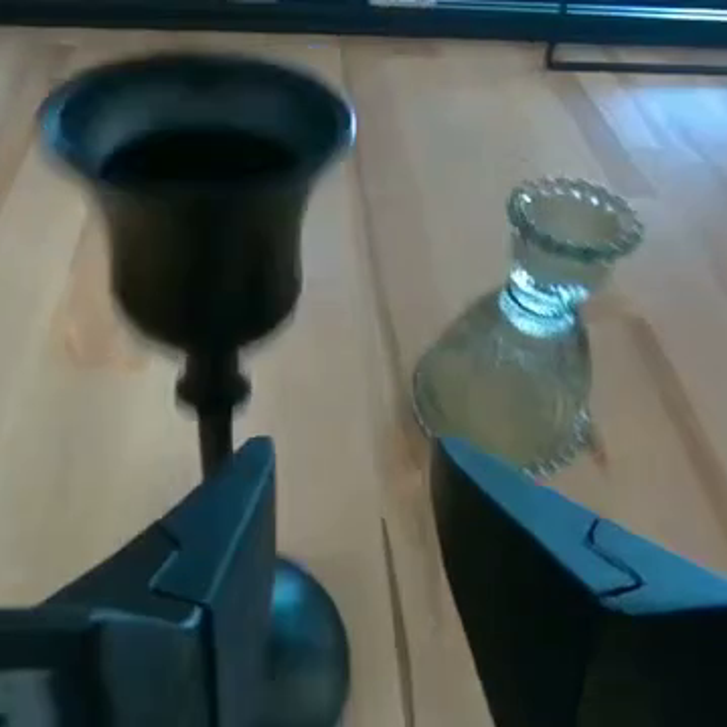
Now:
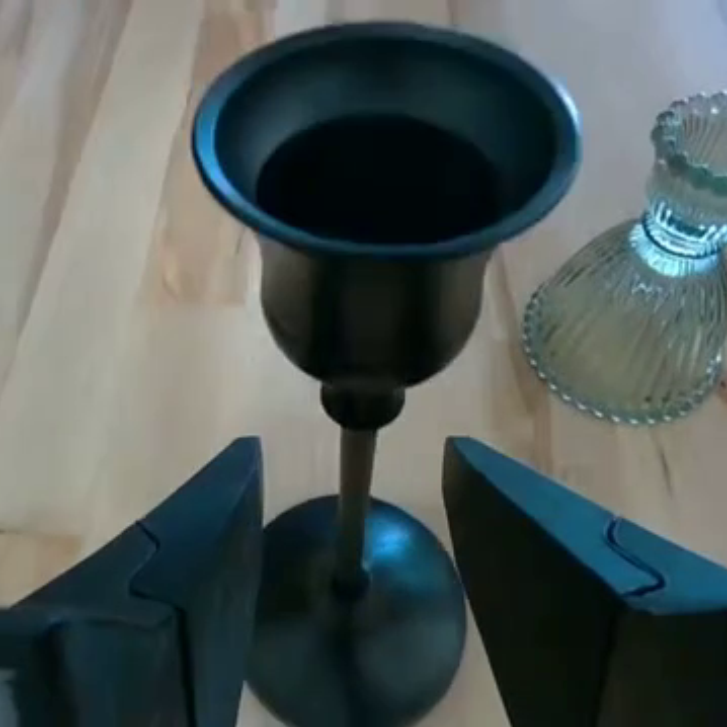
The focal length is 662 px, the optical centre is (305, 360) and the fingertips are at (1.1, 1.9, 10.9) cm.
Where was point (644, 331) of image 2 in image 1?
[515, 388]
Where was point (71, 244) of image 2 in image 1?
out of view
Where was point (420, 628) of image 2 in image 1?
[300, 682]
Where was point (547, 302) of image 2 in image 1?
[431, 367]
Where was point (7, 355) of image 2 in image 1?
out of view
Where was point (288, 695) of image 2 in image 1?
out of view
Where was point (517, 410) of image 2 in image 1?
[407, 467]
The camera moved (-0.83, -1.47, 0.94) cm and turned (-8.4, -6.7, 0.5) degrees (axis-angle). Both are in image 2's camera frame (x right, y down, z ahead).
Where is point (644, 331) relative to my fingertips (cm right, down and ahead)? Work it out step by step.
Match in image 1: (515, 388)
Lens distortion: small
Corrected for the turn = (515, 388) rotated by (8.4, 6.7, -0.5) degrees = (605, 287)
Disparity in y = 287 - 331 = -44 px
Pixels from centre = 287 - 360 = -73 px
Depth = (focal length × move down - pixels from centre × move ahead) / disparity = (662 × (-1.47) - (-73) × 0.94) / (-44) = (-973.14 - (-68.62)) / (-44) = -904.52 / (-44) = 20.6 cm
Right of the camera = (x - centre x) × depth / focal length = (644 - 305) × 20.6 / 662 = 10.5 cm
Down from the camera = (y - centre y) × depth / focal length = (331 - 360) × 20.6 / 662 = -0.9 cm
From the fingertips = (right, down, depth) - fingertips = (10.5, -0.9, 20.6) - (1.1, 1.9, 10.9) = (9.4, -2.8, 9.7) cm
Would the fingertips close on that exact spot? no
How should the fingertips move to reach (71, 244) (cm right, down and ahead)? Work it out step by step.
Match in image 1: out of view, so can't triangulate
Depth by eye ≈ 28.1 cm
Right of the camera = (x - centre x) × depth / focal length = (71 - 305) × 28.1 / 662 = -9.9 cm
Down from the camera = (y - centre y) × depth / focal length = (244 - 360) × 28.1 / 662 = -4.9 cm
From the fingertips = (right, down, depth) - fingertips = (-9.9, -4.9, 28.1) - (1.1, 1.9, 10.9) = (-11.0, -6.8, 17.2) cm
Would the fingertips close on that exact spot? no
